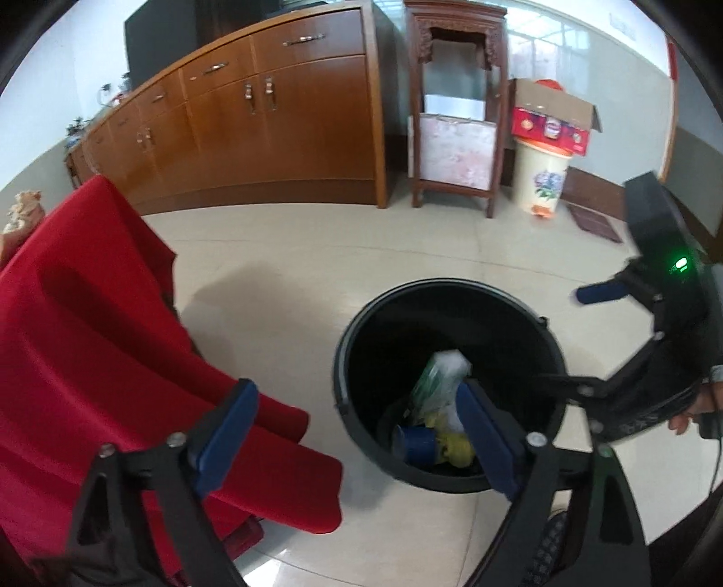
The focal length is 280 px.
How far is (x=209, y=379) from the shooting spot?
16.0 cm

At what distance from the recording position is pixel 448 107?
758 millimetres

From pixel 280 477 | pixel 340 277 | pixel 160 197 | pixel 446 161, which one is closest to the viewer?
pixel 280 477

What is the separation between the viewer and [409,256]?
746 millimetres

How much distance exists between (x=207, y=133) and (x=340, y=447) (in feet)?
3.94

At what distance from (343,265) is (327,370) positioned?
32.1 centimetres

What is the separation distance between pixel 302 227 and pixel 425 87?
0.81 m

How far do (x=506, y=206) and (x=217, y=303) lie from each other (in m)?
1.08

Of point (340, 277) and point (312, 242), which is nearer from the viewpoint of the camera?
point (340, 277)

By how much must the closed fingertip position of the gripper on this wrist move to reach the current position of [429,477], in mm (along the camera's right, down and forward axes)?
(59, 97, 49)

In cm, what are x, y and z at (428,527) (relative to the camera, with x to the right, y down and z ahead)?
(11.5, 33.5, 31.2)

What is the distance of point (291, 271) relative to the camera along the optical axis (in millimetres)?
745

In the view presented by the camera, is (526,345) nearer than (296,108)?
Yes

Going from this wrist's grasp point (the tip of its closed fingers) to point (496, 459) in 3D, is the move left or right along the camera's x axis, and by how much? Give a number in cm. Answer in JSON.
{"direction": "right", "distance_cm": 5.1}

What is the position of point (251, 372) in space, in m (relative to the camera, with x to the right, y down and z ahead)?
(-0.213, 0.134, 0.536)

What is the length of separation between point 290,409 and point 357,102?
851mm

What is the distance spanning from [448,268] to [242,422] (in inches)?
26.98

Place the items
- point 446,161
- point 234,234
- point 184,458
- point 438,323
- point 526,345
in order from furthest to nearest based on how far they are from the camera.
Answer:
point 234,234
point 446,161
point 438,323
point 526,345
point 184,458

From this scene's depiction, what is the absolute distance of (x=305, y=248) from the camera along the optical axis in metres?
0.82

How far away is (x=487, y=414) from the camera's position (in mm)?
92

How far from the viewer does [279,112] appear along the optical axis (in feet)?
2.47

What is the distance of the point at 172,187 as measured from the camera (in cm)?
111.3

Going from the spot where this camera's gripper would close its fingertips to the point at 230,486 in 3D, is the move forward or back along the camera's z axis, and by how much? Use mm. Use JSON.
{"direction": "forward", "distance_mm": 20}

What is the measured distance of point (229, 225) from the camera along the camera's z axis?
0.99 metres

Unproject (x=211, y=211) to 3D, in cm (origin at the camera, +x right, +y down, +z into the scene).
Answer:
(-67.4, -45.9, 113.2)

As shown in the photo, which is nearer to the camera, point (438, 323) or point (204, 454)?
point (204, 454)

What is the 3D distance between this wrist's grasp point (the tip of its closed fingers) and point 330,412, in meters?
0.37
